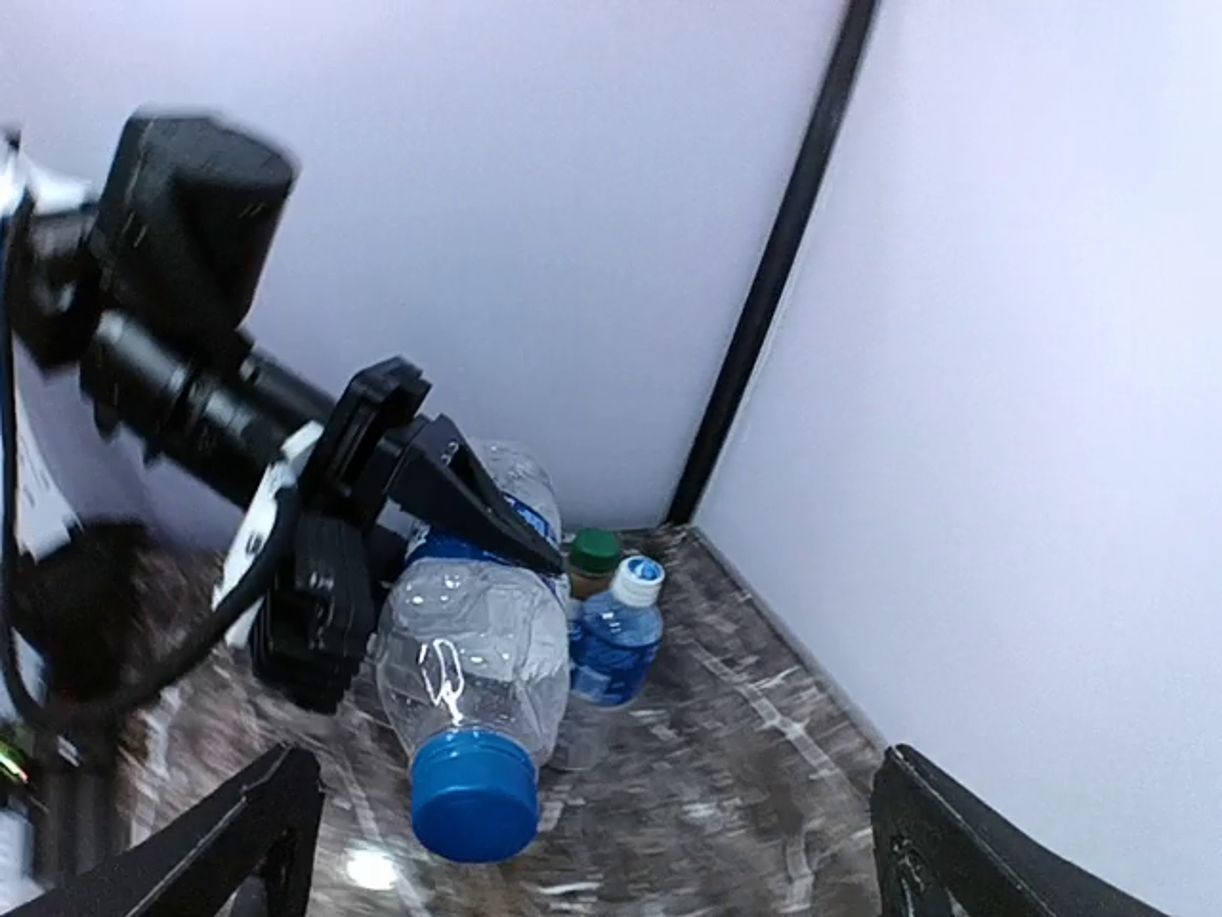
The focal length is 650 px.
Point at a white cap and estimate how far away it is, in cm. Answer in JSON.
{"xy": [638, 577], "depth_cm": 44.7}
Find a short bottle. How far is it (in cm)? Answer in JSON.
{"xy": [617, 635], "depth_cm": 44.8}
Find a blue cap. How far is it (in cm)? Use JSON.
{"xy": [472, 778], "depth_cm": 13.0}
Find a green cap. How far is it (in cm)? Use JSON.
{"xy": [596, 545], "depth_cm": 52.4}
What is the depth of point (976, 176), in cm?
55.6
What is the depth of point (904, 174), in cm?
63.7
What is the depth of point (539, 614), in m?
0.200
